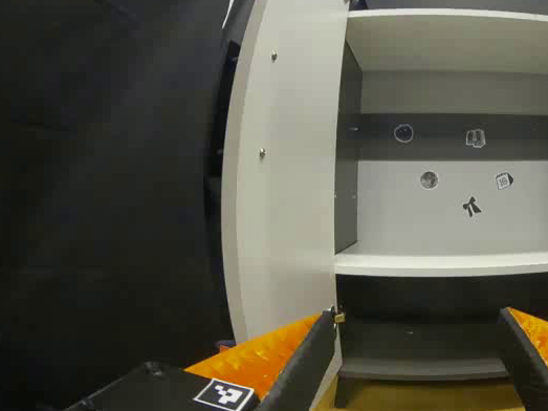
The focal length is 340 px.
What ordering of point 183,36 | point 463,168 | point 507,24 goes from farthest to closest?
point 183,36 > point 463,168 > point 507,24

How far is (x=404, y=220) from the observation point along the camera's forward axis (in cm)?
69.7

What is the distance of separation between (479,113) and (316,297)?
1.860 feet

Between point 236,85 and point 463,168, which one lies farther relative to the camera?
point 463,168

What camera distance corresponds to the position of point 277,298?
1.045ft

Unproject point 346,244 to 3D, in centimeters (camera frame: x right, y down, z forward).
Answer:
(13.7, 8.6, 63.6)

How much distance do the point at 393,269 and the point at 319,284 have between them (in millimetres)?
109

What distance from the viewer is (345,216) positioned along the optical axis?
621 mm

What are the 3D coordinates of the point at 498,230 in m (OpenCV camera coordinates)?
(0.478, 0.074, 0.609)

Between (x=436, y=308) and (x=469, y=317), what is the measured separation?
3.16 inches

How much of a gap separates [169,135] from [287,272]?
76.9cm

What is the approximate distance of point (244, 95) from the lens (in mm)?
258

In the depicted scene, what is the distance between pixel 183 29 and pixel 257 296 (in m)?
1.012

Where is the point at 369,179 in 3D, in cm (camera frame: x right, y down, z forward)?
(21.3, -6.5, 72.4)

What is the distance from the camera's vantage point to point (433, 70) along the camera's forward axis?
2.111 feet

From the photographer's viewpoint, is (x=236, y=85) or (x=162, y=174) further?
(x=162, y=174)

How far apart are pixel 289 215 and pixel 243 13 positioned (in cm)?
114.2

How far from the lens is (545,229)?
22.01 inches

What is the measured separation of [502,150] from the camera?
0.590 meters

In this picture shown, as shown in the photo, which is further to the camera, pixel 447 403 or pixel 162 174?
pixel 162 174

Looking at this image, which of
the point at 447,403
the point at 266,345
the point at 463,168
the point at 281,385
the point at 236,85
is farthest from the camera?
the point at 463,168

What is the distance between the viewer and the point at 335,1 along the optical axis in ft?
1.432

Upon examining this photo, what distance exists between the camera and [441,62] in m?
0.601
